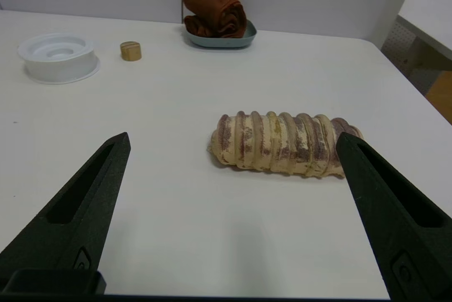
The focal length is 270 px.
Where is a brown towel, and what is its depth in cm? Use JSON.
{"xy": [218, 21], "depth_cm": 45.9}
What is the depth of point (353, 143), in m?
0.106
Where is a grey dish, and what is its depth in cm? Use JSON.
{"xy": [207, 42], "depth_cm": 47.8}
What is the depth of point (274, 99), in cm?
37.7
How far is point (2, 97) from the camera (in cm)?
34.9
